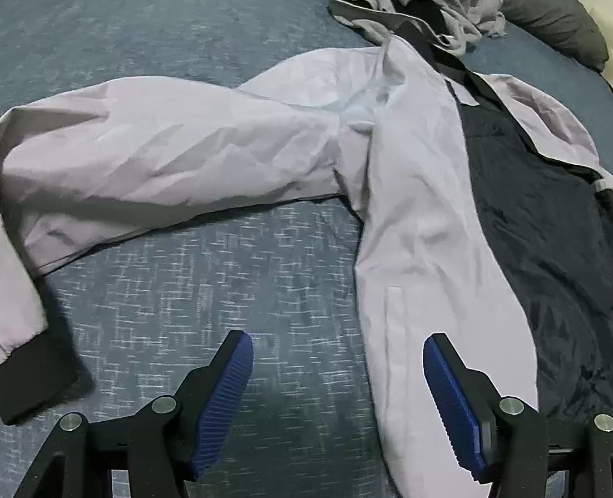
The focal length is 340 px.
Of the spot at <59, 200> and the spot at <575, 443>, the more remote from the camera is the spot at <59, 200>.
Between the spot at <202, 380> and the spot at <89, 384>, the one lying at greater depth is the spot at <89, 384>.
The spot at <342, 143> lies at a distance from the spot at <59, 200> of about 238 mm.
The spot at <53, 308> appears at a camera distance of 207 mm.
